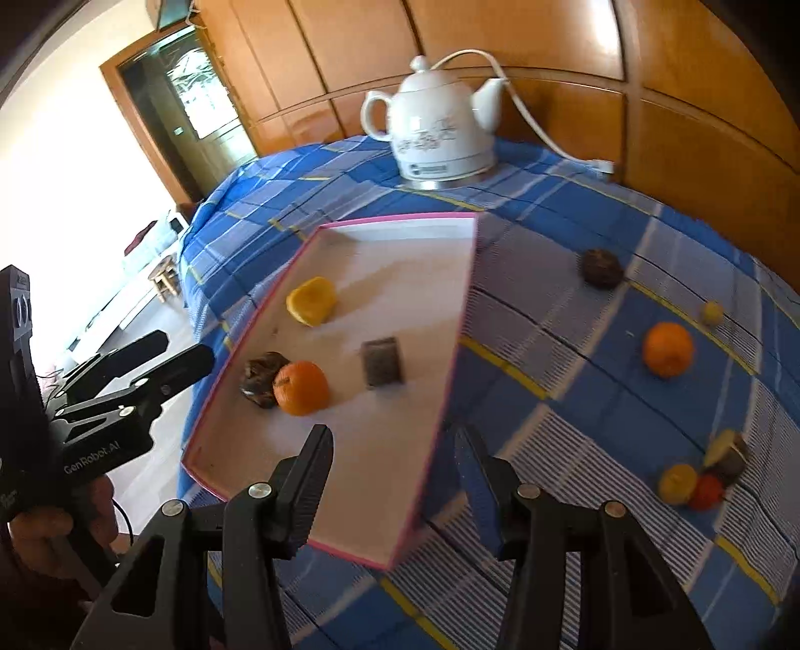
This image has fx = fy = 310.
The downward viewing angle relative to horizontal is 48°.
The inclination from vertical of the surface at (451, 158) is 3°.
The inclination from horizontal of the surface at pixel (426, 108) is 59°.
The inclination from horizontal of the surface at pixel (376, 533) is 1°.
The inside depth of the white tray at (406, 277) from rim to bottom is 25 millimeters.
